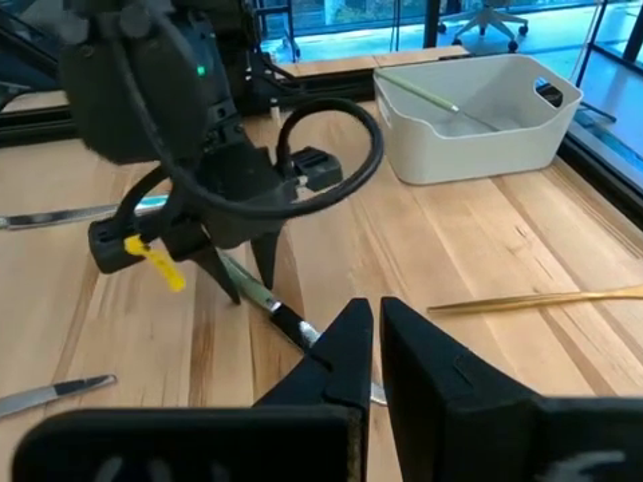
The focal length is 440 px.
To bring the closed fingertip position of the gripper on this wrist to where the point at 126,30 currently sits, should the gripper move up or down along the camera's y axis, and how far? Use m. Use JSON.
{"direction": "up", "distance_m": 0.108}

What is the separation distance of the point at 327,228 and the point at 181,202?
16.7 centimetres

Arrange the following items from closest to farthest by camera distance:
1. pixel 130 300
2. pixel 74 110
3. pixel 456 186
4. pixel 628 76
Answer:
pixel 74 110
pixel 130 300
pixel 456 186
pixel 628 76

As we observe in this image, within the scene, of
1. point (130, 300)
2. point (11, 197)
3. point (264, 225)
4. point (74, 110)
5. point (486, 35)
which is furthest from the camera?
point (486, 35)

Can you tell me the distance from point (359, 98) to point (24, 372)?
1.688ft

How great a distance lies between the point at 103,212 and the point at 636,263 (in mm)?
512

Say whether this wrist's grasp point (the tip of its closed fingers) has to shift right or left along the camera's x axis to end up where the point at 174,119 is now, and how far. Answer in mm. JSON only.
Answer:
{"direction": "left", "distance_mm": 82}

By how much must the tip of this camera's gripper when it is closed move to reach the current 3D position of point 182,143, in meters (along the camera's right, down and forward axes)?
(-0.080, -0.065, 0.101)

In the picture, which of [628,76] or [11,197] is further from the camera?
[628,76]

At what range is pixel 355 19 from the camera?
3.38 meters

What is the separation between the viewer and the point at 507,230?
40.3cm

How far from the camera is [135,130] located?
0.666ft

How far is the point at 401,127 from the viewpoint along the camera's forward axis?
42.6 cm

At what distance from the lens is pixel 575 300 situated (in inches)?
13.27

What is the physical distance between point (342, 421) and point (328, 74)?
689 mm

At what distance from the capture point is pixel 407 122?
417 mm

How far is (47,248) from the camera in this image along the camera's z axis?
0.42m

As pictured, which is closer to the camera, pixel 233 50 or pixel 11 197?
pixel 11 197

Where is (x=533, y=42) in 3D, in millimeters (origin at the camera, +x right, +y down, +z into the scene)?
(1588, -1489, 3180)

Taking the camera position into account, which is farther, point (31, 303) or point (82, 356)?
point (31, 303)

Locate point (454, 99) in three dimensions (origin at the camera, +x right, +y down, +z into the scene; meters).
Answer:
(0.165, -0.175, 0.531)

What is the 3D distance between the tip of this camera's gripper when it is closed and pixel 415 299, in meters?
0.25

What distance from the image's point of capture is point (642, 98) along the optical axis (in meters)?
2.48

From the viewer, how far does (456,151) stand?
17.24 inches

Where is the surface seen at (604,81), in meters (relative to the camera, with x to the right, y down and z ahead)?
(1.794, -1.015, 2.676)

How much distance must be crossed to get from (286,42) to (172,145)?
134.31 inches

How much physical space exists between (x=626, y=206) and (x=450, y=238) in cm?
17.8
